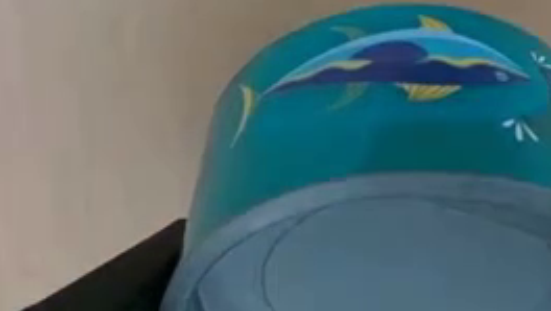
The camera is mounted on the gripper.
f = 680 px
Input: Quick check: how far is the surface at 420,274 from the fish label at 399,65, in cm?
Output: 3 cm
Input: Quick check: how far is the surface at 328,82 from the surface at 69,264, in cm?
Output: 15 cm
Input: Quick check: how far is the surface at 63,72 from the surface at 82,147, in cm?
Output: 2 cm
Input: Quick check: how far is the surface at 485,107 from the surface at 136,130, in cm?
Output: 12 cm
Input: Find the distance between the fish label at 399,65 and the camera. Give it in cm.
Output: 8 cm
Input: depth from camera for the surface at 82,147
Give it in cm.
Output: 19 cm
